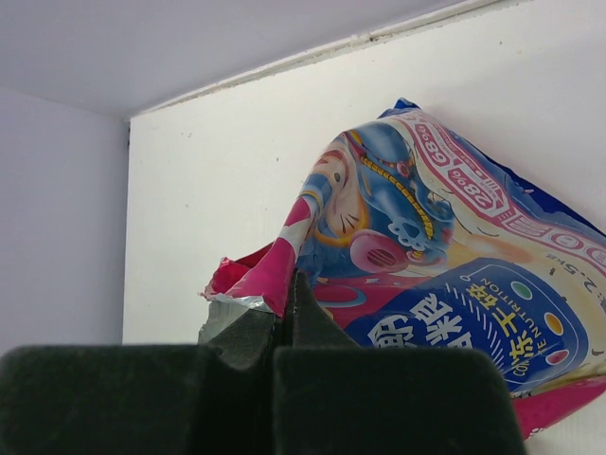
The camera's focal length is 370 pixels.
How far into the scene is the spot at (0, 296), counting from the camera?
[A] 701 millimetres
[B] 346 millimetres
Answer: [A]
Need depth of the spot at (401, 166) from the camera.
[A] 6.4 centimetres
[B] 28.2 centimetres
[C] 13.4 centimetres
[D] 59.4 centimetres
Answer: [B]
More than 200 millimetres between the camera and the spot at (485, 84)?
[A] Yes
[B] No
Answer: [A]
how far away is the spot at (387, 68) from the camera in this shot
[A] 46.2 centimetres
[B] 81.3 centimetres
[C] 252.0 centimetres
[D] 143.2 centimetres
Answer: [A]
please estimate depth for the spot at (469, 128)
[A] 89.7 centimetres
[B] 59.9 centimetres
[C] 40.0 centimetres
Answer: [C]
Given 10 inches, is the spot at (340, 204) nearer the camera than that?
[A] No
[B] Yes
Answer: [B]
